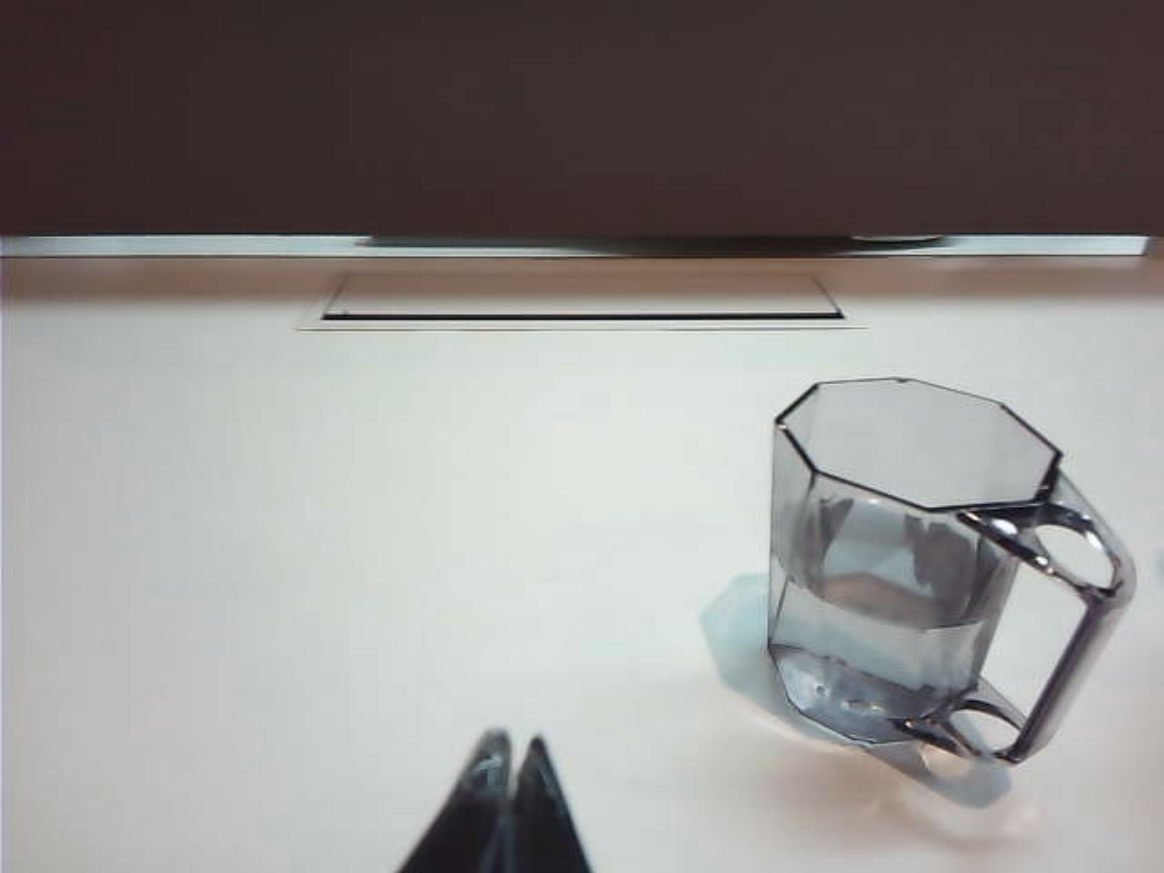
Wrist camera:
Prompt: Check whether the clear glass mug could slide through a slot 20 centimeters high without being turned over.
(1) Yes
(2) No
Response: 1

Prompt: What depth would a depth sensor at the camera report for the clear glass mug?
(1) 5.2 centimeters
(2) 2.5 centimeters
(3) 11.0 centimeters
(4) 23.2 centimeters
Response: 4

